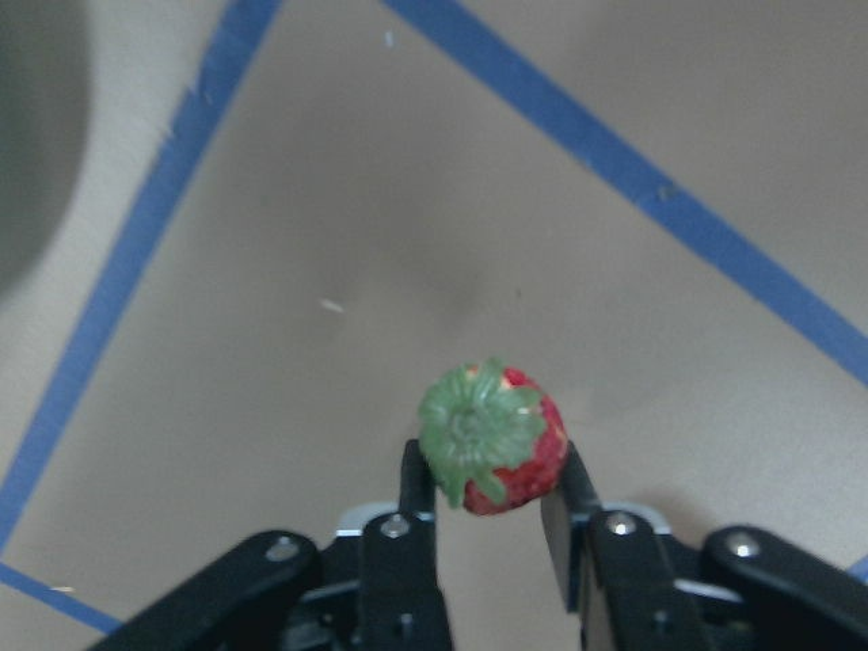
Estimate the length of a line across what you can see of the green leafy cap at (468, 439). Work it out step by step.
Physical span ≈ 2.6 cm
Opposite edges: (440, 486), (505, 382)
Span in the image = sqrt((505 - 440)^2 + (486 - 382)^2) = 123 px
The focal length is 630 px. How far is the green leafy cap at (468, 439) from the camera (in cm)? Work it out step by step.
Distance = focal length * physical span / span in the image = 630 * 2.6 / 123 = 13.3 cm
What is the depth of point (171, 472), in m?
0.200
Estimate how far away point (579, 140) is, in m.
0.148
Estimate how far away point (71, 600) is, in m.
0.230
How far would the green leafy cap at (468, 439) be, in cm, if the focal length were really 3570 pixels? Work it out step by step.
Distance = focal length * physical span / span in the image = 3570 * 2.6 / 123 = 75.5 cm
